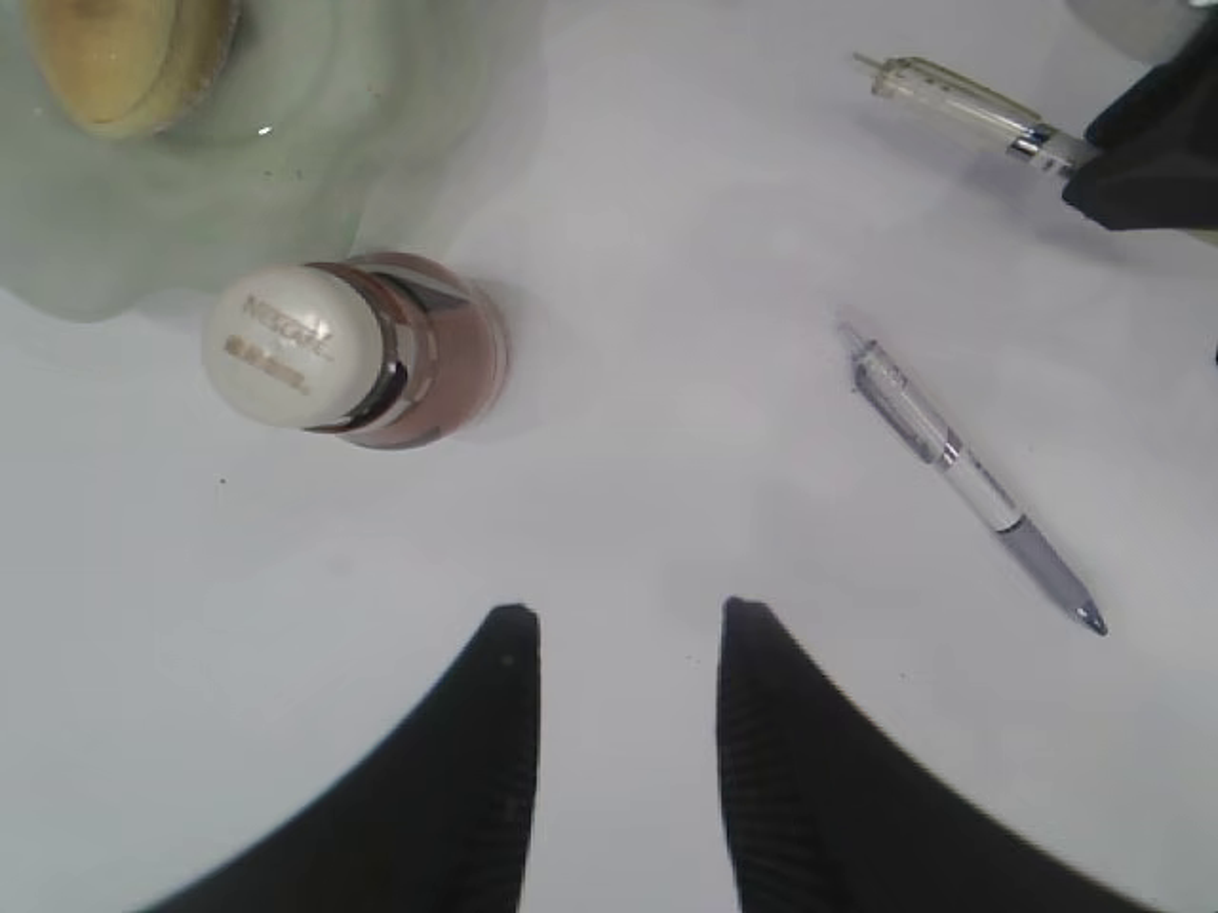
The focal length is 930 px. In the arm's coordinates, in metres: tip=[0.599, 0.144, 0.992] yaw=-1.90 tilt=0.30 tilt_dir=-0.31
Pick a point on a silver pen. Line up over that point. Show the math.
Silver pen: pixel (882, 381)
Spot straight below the gripper: (621, 470)
Error right in the image ≈ 0.093 m
Error up in the image ≈ 0.034 m
Image right, in the arm's axes = (cos(yaw), sin(yaw)) = (cos(-1.90), sin(-1.90)) = (-0.323, -0.946)
Image up, in the arm's axes = (-sin(yaw), cos(yaw)) = (0.946, -0.323)
Move = error right × image right + error up × image up = 0.093 × (-0.323, -0.946) + 0.034 × (0.946, -0.323) = (0.002, -0.099) m
Goal = tip + move = (0.599, 0.144) + (0.002, -0.099) = (0.601, 0.045) m
Distance to move = √(0.002² + (-0.099)²) = 0.099 m
Lined up to begin with (within 0.02 m)? 0.099 ≥ 0.02, so no
